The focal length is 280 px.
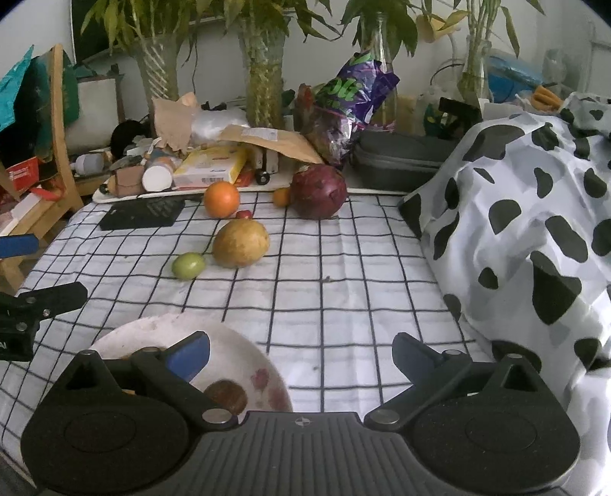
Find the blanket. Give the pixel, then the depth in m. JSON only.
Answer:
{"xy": [535, 213], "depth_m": 0.255}

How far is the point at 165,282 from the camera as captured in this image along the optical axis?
0.303 m

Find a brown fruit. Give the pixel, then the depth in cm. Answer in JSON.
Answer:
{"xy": [225, 397], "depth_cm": 18.2}

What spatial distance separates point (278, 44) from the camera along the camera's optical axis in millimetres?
405

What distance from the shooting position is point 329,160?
44.5cm

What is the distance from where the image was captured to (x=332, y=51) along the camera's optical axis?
0.801 meters

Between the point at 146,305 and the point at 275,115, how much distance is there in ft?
1.382

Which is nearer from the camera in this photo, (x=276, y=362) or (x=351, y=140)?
(x=276, y=362)

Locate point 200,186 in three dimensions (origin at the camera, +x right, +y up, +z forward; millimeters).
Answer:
(-171, 134, 449)

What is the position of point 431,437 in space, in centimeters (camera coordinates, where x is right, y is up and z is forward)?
(2.7, -3.5, 4.7)

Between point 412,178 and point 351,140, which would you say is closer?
point 412,178

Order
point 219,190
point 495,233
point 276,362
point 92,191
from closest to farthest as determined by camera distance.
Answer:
point 276,362 → point 495,233 → point 219,190 → point 92,191

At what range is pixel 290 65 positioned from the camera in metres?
0.836

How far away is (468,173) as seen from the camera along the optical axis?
296 millimetres

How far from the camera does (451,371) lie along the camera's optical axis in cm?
7.3

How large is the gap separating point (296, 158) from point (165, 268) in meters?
0.248

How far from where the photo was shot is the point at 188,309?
27.5cm

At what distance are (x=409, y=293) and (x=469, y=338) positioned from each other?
3.18 inches

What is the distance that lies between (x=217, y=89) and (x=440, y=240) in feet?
3.258

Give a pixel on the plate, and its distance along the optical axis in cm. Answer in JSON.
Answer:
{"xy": [237, 355], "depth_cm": 21.6}
